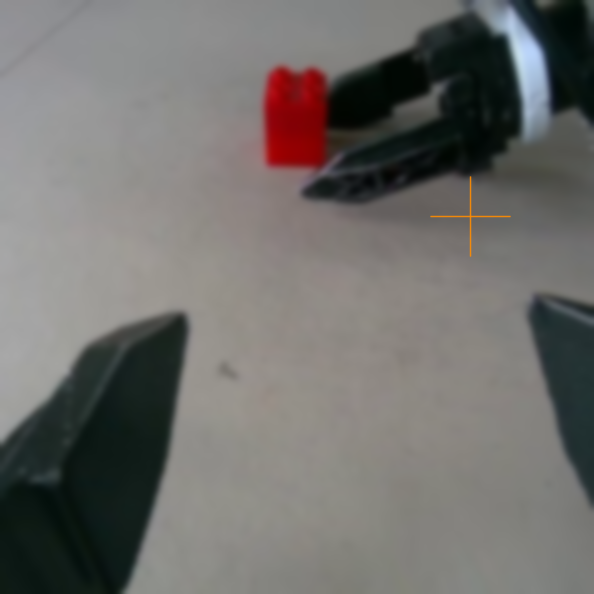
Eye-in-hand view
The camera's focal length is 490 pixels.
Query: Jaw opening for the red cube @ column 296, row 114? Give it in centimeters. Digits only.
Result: 3.2
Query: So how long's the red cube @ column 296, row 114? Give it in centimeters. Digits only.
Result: 4.7
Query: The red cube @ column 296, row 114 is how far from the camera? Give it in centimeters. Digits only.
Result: 23.8
